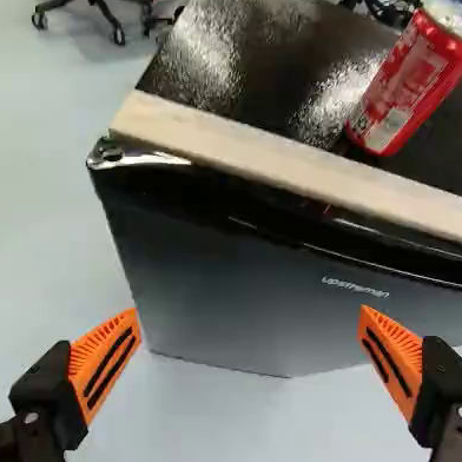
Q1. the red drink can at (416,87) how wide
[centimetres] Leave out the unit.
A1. 5.7

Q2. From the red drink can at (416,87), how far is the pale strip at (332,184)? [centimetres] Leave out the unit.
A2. 9.4

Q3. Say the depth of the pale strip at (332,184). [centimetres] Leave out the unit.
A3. 23.4

